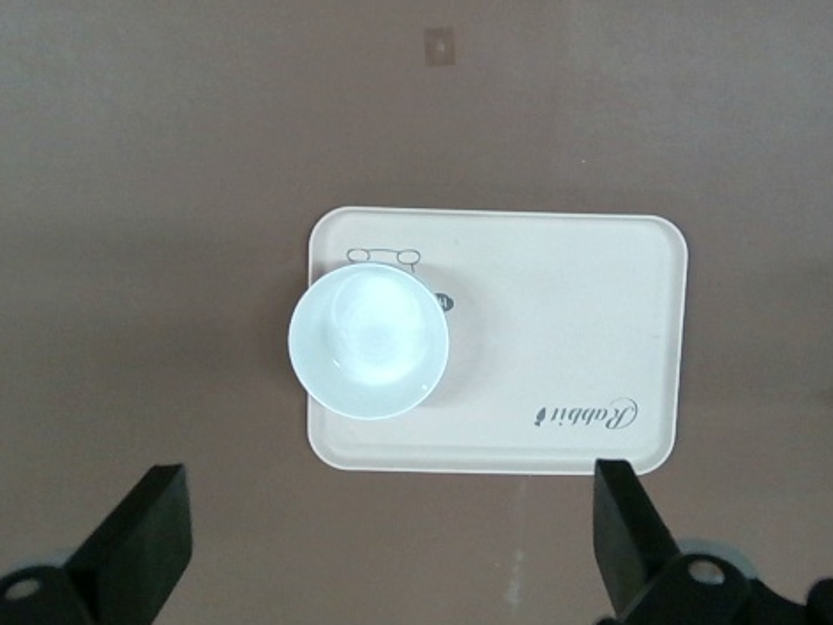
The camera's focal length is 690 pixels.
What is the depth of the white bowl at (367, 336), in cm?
51.2
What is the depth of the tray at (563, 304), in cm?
58.7
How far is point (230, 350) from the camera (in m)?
0.567
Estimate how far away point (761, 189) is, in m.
0.558
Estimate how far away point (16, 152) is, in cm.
54.8
